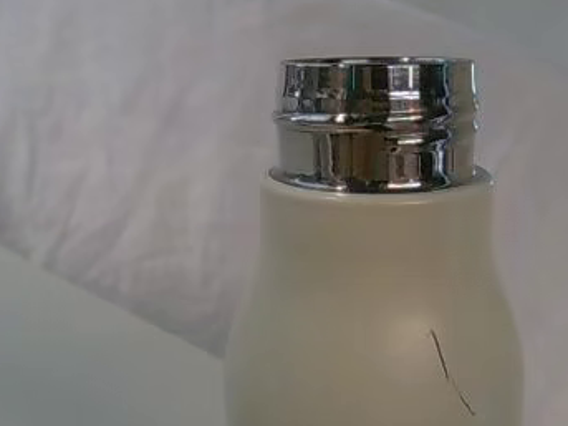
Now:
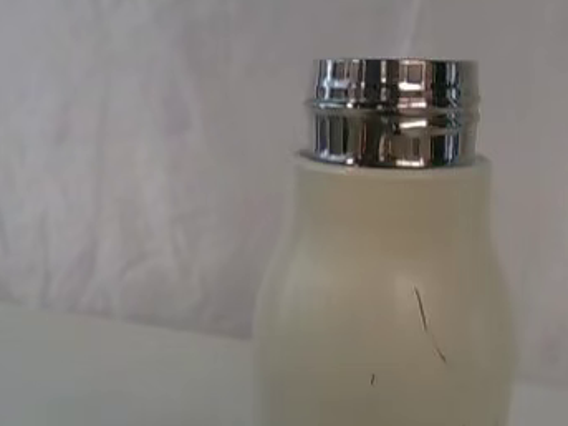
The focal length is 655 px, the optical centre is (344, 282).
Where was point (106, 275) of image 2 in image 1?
[125, 255]
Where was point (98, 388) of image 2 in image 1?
[98, 389]
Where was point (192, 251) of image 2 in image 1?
[222, 262]
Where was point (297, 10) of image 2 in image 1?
hidden
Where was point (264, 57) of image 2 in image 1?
hidden
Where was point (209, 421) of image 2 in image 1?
out of view
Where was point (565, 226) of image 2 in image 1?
out of view
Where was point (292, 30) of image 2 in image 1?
hidden
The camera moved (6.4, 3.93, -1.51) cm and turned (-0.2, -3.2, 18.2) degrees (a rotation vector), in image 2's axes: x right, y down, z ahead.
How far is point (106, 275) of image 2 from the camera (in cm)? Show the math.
Match in image 1: (125, 255)
Lens distortion: small
With the camera's turn undone = (125, 255) rotated by (0.2, 3.2, -18.2) degrees = (167, 316)
Parallax in x = 167 − 106 = 61 px
Pixels from centre = 167 − 344 = -177 px
Depth = (focal length × move right − pixels from centre × move ahead) ÷ parallax = (655 × 6.4 − (-177) × (-1.51)) ÷ 61 = (4192 − 267.27) ÷ 61 = 3924.73 ÷ 61 = 64.3 cm
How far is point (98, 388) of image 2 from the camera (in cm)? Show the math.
Match in image 1: (98, 389)
Lens distortion: small
With the camera's turn undone = (98, 389) rotated by (0.2, 3.2, -18.2) degrees = (183, 449)
Parallax in x = 183 − 98 = 85 px
Pixels from centre = 183 − 344 = -161 px
Depth = (focal length × move right − pixels from centre × move ahead) ÷ parallax = (655 × 6.4 − (-161) × (-1.51)) ÷ 85 = (4192 − 243.11) ÷ 85 = 3948.89 ÷ 85 = 46.5 cm
